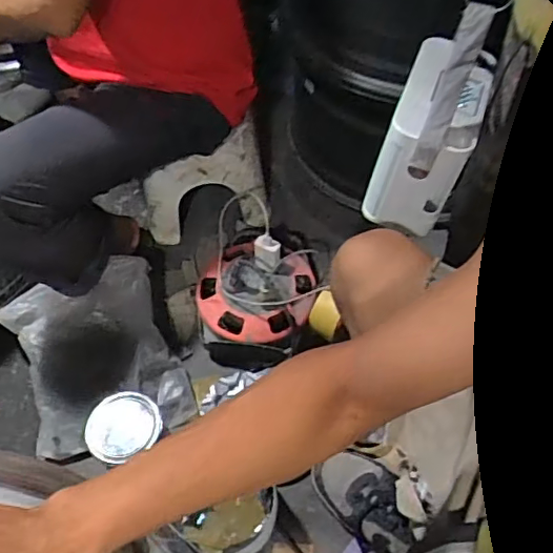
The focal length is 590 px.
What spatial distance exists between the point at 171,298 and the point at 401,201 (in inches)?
19.38

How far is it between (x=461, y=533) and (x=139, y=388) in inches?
21.93

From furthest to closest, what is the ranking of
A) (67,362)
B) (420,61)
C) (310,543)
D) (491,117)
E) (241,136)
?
(241,136)
(67,362)
(310,543)
(420,61)
(491,117)

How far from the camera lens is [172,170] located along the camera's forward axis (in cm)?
102.2

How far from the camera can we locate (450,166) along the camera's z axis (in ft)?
2.284

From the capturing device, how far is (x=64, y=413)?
90.9cm

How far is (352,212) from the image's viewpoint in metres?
1.148

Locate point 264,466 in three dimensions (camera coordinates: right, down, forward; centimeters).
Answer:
(-0.9, 13.9, 43.0)

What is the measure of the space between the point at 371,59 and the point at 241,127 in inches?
10.12

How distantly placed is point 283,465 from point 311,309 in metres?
0.534

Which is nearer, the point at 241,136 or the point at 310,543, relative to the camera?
the point at 310,543

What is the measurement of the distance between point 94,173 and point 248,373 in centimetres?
39.2

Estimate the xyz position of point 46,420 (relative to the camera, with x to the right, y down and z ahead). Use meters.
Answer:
(-0.357, 0.223, 0.912)

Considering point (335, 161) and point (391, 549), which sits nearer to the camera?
point (391, 549)

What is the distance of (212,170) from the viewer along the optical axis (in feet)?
3.373

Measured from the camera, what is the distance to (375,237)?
65.3 centimetres

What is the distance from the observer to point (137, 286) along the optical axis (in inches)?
37.53

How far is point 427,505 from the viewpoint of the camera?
0.650 metres

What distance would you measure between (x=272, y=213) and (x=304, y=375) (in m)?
0.721

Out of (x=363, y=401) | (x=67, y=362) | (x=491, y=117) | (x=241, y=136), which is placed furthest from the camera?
(x=241, y=136)

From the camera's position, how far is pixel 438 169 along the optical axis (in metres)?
0.695

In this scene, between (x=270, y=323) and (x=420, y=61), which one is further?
(x=270, y=323)

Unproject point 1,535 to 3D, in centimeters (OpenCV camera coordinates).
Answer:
(-17.1, 16.1, 36.5)
